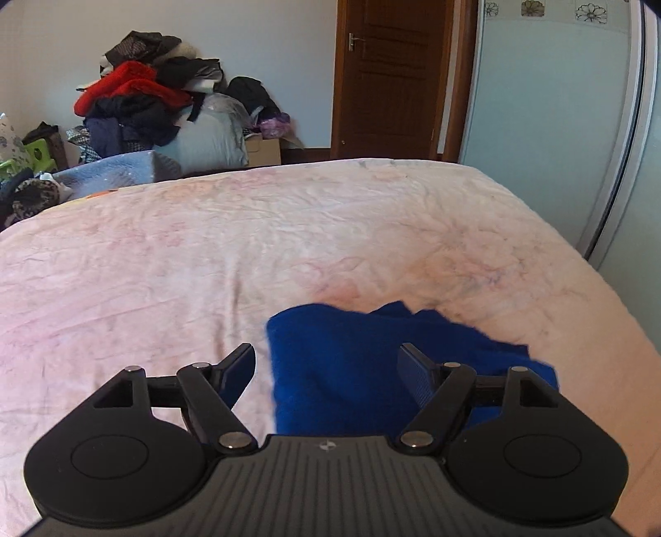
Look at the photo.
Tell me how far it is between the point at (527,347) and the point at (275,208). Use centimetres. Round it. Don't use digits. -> Thirty-nine centimetres.
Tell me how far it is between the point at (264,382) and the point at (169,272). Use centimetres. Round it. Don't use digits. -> Nineteen centimetres.
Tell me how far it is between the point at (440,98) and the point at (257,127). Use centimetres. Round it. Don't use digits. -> One hundred forty-six centimetres.
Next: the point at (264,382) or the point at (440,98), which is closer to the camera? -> The point at (264,382).
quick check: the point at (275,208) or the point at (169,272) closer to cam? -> The point at (169,272).
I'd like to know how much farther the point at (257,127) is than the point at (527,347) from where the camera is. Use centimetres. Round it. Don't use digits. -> One hundred fifty-one centimetres.
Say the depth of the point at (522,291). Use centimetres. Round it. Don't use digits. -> Thirty-three centimetres.
